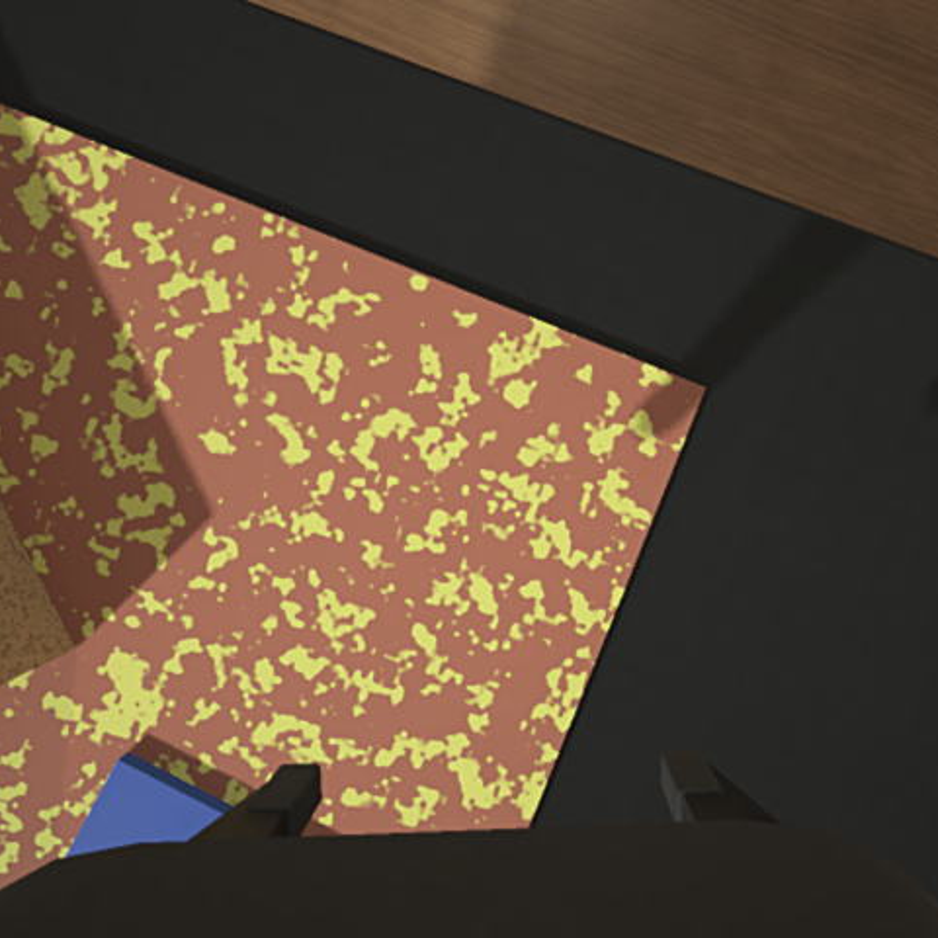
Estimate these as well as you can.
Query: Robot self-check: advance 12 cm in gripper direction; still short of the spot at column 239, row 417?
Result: no
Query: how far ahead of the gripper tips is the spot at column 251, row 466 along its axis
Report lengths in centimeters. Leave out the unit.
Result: 6
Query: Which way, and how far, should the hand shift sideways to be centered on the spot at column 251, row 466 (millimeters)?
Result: left: 65
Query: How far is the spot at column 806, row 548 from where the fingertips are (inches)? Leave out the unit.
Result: 4
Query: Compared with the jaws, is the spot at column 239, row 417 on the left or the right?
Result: left
